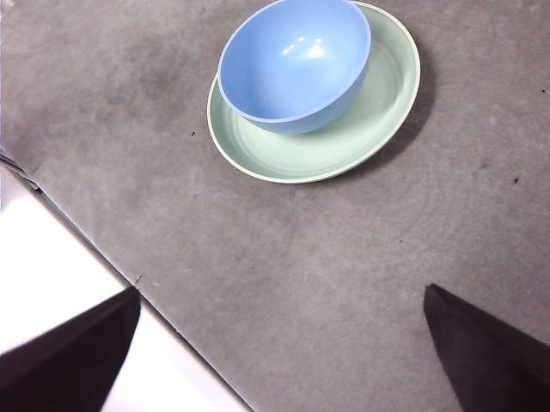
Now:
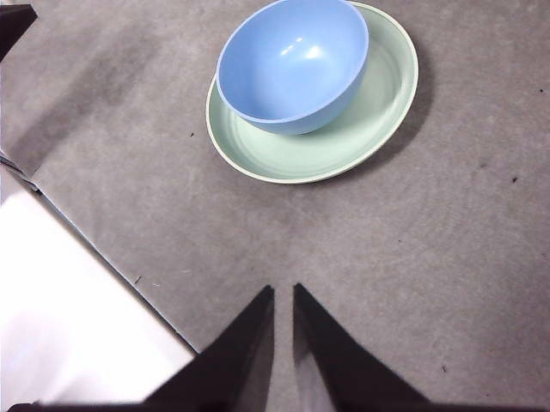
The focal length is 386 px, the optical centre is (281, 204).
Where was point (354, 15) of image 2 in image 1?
[356, 14]
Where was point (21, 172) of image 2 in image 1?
[21, 171]
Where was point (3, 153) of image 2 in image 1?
[3, 151]
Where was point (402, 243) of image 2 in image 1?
[403, 243]
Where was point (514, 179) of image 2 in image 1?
[515, 180]
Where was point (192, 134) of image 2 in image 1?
[193, 133]
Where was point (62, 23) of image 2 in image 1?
[63, 21]
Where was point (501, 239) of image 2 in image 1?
[502, 239]
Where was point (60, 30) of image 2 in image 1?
[61, 28]
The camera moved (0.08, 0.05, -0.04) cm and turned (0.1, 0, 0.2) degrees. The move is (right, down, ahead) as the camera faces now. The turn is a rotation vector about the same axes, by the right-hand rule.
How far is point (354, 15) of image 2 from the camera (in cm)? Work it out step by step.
Match in image 1: (356, 14)
Lens distortion: small
With the camera's turn undone = (356, 14) rotated by (-0.1, 0, -0.2) degrees = (355, 15)
Disparity in x = 355 - 354 = 1 px, too small to triangulate
Depth by eye: about 32.8 cm
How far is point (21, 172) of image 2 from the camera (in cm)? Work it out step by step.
Match in image 1: (21, 171)
Lens distortion: small
With the camera's turn undone = (21, 171) rotated by (-0.1, 0, -0.2) degrees = (21, 173)
Disparity in y = 173 - 172 = 1 px, too small to triangulate
Depth by eye: about 47.5 cm
